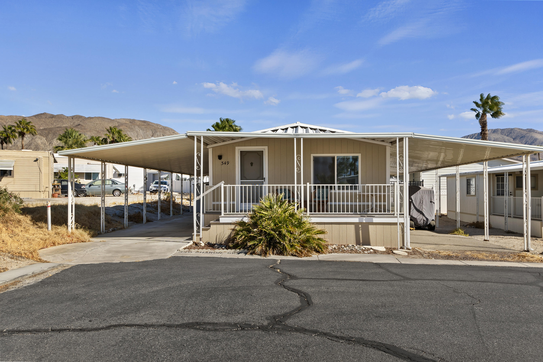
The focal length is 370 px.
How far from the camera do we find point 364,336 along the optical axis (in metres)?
3.79

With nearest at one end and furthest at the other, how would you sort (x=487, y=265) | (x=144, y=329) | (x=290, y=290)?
(x=144, y=329), (x=290, y=290), (x=487, y=265)

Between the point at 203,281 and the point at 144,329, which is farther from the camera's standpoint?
the point at 203,281

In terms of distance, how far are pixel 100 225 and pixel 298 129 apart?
7.79 meters

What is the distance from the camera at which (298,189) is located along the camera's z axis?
11477 millimetres

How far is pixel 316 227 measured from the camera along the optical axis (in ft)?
32.5

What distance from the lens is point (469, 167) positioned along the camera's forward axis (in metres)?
23.7

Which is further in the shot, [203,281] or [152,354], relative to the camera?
[203,281]

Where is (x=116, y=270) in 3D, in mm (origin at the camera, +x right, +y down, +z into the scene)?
(-2902, 1676, 6887)

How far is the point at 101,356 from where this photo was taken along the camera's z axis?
132 inches

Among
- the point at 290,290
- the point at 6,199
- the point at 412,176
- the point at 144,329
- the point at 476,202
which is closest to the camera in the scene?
the point at 144,329

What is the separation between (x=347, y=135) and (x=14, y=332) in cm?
821

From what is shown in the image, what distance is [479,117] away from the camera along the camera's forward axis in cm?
3039

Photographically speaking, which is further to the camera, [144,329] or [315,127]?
[315,127]

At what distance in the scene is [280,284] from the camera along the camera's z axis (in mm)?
5836

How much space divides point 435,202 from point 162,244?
12.2 m

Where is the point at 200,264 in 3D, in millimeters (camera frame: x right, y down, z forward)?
(-1442, 1703, 7449)

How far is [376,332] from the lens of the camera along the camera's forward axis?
12.8 ft

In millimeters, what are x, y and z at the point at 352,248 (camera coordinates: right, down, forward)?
(2139, 1768, 9648)

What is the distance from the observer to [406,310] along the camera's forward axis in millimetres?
4605

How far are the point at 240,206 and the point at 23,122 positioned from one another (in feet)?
141

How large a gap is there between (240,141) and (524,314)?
8.76 m

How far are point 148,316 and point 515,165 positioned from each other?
1627 cm
